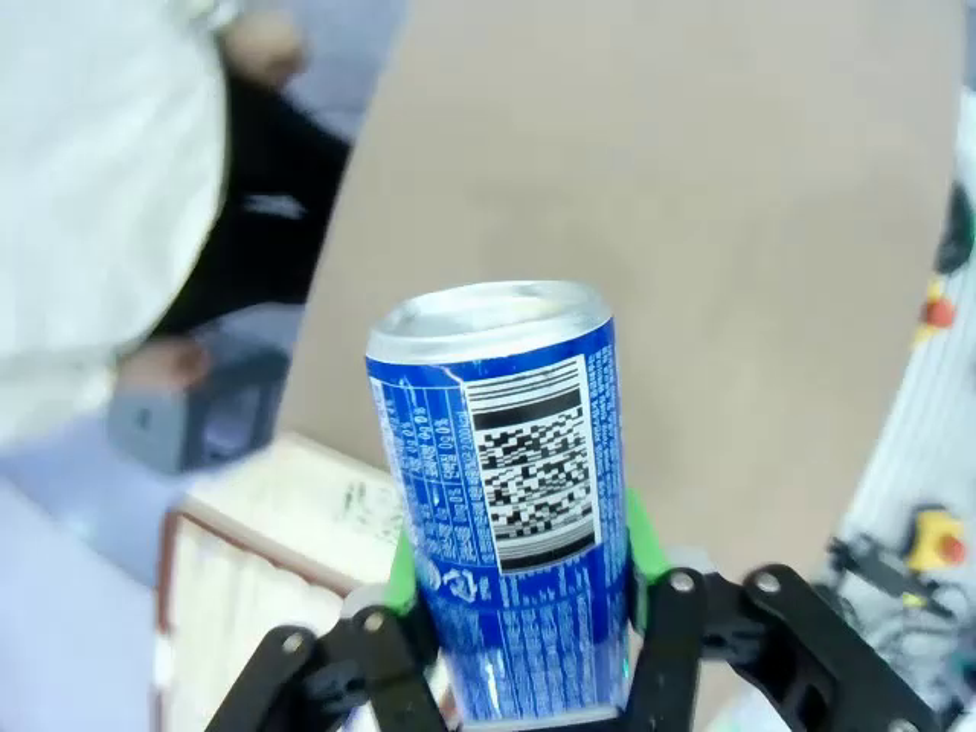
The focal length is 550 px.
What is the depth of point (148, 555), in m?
1.67
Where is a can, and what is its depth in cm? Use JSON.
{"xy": [493, 374], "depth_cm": 9.4}
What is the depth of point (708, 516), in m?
0.51
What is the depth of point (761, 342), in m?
0.48
